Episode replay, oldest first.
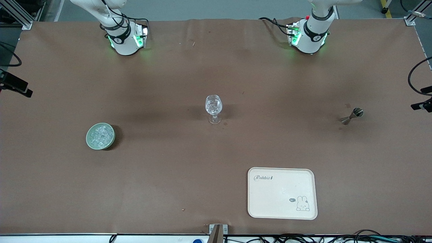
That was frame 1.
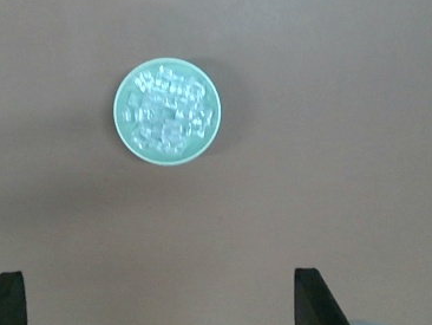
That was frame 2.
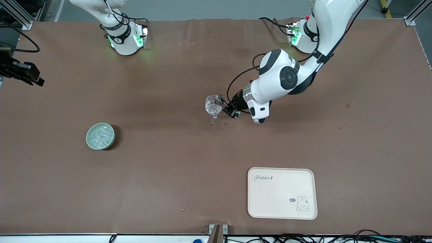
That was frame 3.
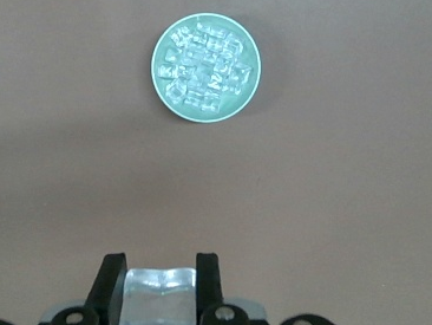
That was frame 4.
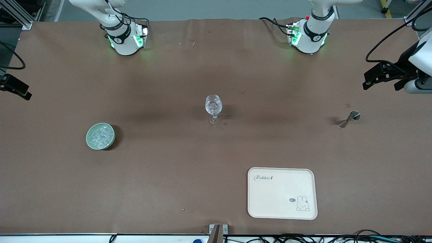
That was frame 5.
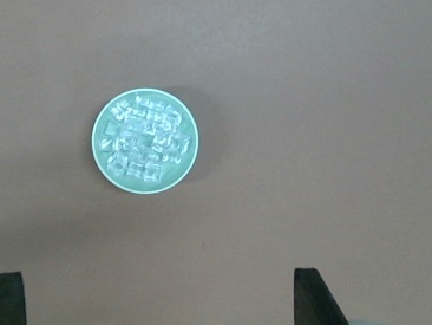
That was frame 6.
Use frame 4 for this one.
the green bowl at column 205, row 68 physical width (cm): 13.8
